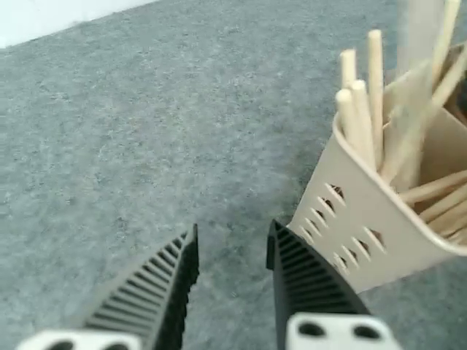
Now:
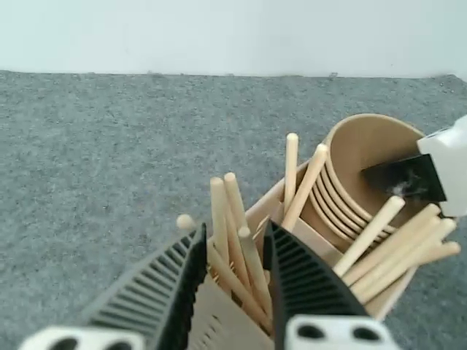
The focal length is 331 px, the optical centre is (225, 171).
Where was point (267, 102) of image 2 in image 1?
[223, 16]
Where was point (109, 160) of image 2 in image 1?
[59, 145]
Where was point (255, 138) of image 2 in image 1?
[217, 67]
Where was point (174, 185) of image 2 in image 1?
[138, 152]
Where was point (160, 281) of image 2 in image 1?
on the gripper
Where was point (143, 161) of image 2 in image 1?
[97, 135]
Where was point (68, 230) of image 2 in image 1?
[37, 238]
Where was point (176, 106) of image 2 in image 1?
[117, 57]
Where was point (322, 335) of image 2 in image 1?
on the gripper
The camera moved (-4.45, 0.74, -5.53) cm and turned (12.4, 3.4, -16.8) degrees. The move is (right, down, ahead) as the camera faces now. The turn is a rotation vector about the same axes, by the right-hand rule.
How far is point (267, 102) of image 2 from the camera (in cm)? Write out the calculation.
Same point in image 1: (223, 16)
Lens distortion: small
With the camera's turn undone = (223, 16) rotated by (-12.4, -3.4, 16.8) degrees = (236, 98)
Disparity in x = 236 - 267 = -31 px
Pixels from centre = 236 - 225 = 11 px
Depth = (focal length × move right - pixels from centre × move ahead) / disparity = (331 × (-4.45) - 11 × (-5.53)) / (-31) = (-1472.95 - (-60.83)) / (-31) = -1412.12 / (-31) = 45.6 cm
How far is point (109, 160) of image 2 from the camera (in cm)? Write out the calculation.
Same point in image 1: (59, 145)
Lens distortion: small
With the camera's turn undone = (59, 145) rotated by (-12.4, -3.4, 16.8) degrees = (40, 165)
Disparity in x = 40 - 109 = -69 px
Pixels from centre = 40 - 225 = -185 px
Depth = (focal length × move right - pixels from centre × move ahead) / disparity = (331 × (-4.45) - (-185) × (-5.53)) / (-69) = (-1472.95 - 1023.05) / (-69) = -2496 / (-69) = 36.2 cm
